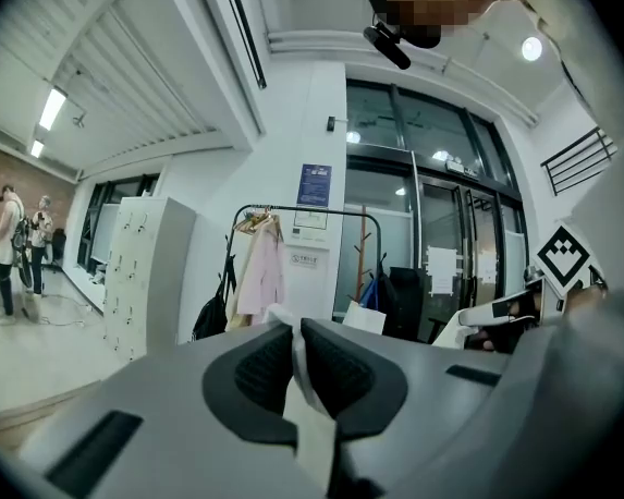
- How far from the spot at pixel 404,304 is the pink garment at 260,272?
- 1.46 m.
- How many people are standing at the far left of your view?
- Two people
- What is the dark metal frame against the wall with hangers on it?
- A clothes rack
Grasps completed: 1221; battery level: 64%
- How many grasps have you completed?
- 1221 grasps
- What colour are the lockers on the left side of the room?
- The lockers are white.
